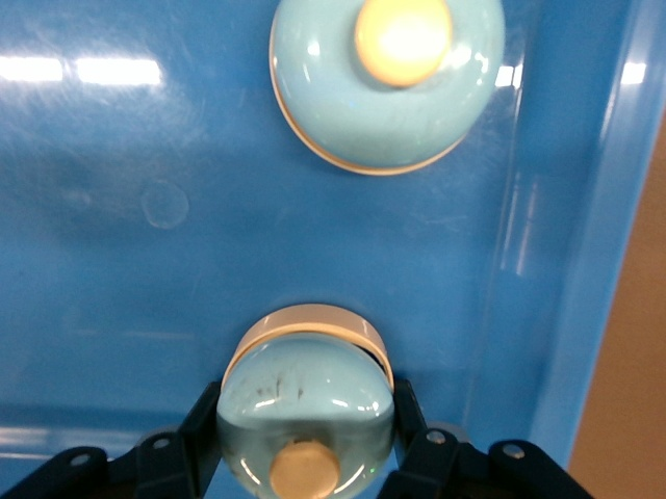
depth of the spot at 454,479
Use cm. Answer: Approx. 10.1 centimeters.
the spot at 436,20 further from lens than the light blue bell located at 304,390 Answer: No.
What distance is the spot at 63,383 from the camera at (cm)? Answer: Approx. 15.5 centimeters.
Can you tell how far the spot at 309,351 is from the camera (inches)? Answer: Approx. 4.8 inches.
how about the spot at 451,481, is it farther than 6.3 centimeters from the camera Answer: Yes.
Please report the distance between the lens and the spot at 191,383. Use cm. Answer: Approx. 15.5 centimeters.
